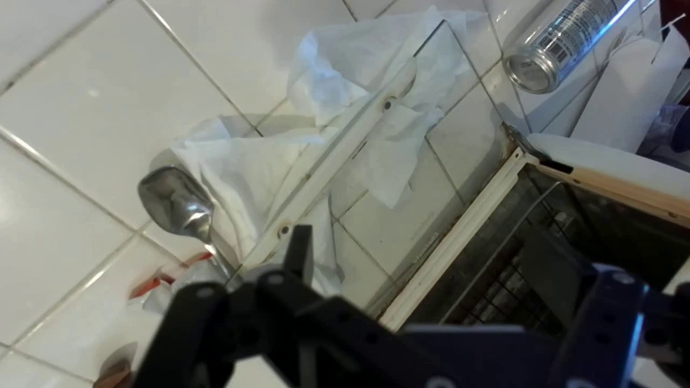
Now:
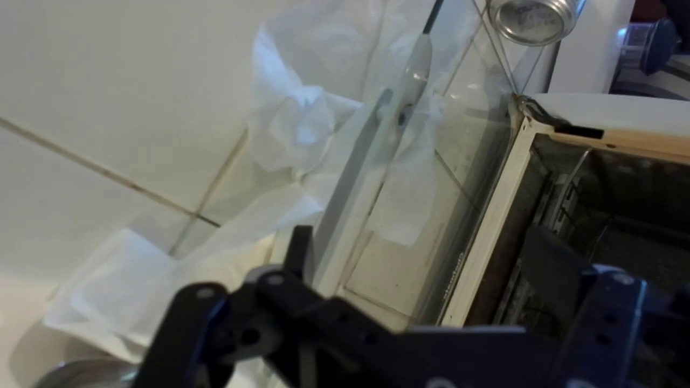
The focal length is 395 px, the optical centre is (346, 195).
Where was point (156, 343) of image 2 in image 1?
on the gripper
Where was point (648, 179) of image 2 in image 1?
[612, 221]
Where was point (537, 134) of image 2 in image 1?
[527, 164]
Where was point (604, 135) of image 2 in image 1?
[573, 171]
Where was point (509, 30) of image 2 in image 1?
[516, 78]
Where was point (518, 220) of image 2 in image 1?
[503, 233]
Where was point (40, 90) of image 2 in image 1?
[201, 38]
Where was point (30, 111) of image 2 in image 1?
[194, 47]
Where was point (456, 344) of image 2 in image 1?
on the gripper
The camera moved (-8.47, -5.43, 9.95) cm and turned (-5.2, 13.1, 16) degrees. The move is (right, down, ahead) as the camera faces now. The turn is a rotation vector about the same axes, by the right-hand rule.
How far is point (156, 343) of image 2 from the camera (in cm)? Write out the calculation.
Same point in image 1: it moves with the camera, so can't triangulate
Depth by eye ≈ 8.9 cm
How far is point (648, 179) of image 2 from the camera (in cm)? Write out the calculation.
Same point in image 1: (612, 221)
Lens distortion: small
Corrected for the turn = (612, 221) rotated by (5.2, -13.1, -16) degrees = (491, 130)
Parallax in x = 491 - 648 = -157 px
Pixels from centre = 491 - 346 = 145 px
Depth = (focal length · move right - pixels from centre · move ahead) / parallax = (395 · (-8.47) - 145 · 9.95) / (-157) = (-3345.65 - 1442.75) / (-157) = -4788.4 / (-157) = 30.5 cm
